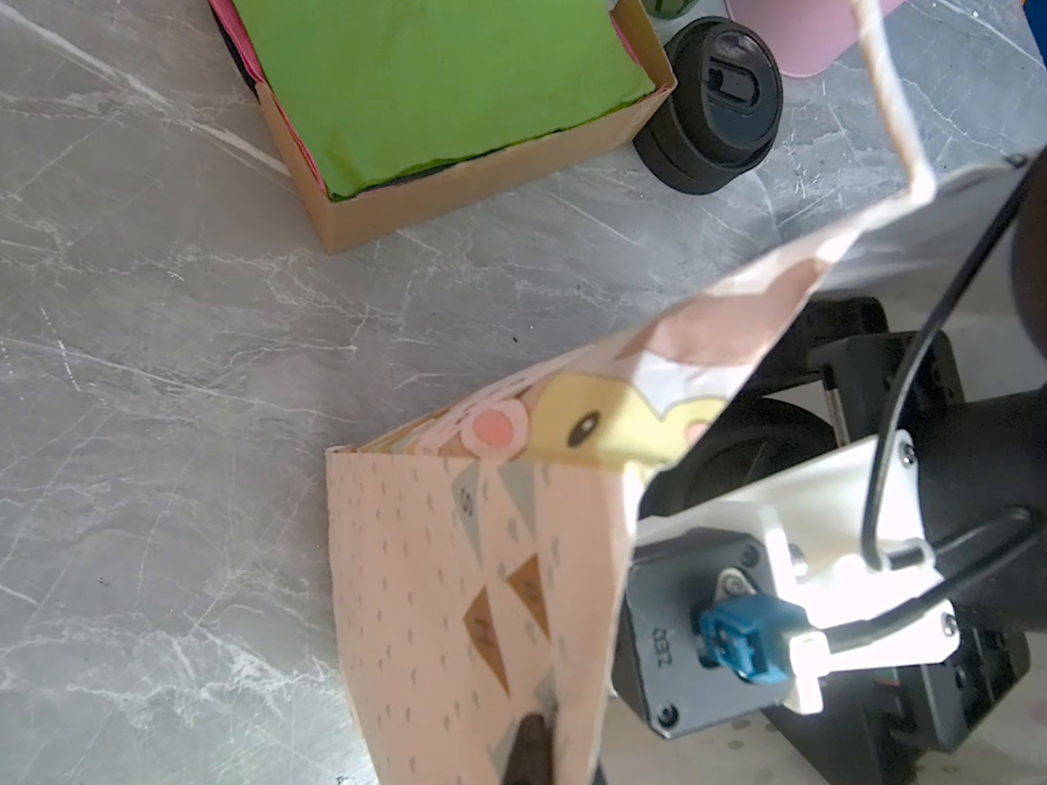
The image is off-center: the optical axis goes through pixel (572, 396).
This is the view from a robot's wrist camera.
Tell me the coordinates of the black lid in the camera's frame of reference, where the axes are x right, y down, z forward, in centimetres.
(8.8, -14.2, 37.6)
